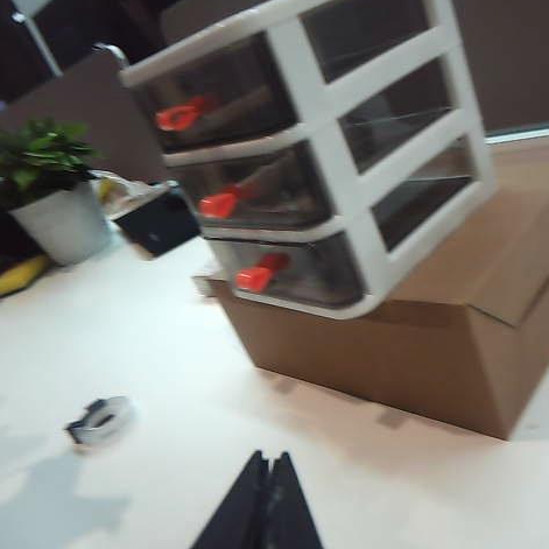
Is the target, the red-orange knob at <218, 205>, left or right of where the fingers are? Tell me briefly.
Left, no doubt.
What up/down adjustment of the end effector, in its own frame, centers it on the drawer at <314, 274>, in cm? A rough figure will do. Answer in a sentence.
Move the gripper 8 cm down.
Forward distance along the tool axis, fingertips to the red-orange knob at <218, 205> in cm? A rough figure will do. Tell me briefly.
Looks like 21 cm.
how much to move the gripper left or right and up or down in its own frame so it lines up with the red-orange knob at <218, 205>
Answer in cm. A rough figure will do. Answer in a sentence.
Move 5 cm left and 4 cm down.
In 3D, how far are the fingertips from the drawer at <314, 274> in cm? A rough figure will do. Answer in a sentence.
The gap is 20 cm.
